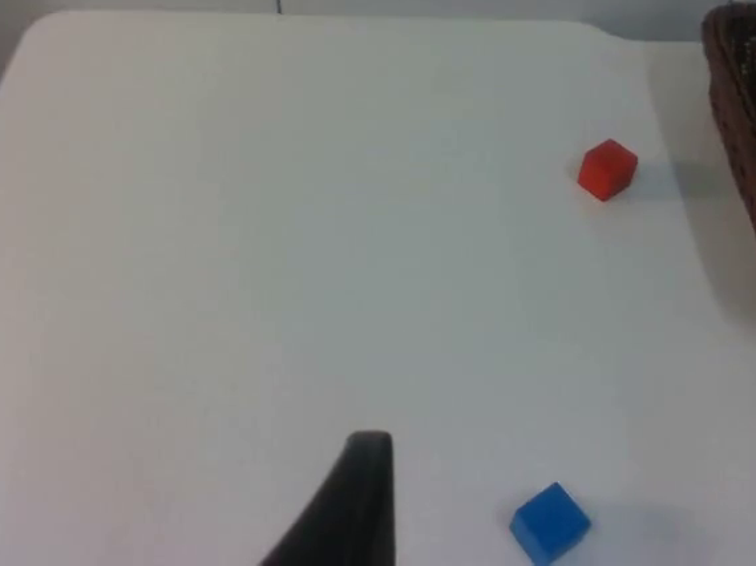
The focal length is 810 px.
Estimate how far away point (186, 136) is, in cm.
61.7
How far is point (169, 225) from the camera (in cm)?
56.3
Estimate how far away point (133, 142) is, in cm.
61.0
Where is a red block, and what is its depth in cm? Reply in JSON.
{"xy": [605, 170], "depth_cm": 57.4}
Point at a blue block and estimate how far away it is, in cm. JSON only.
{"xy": [549, 522], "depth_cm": 42.3}
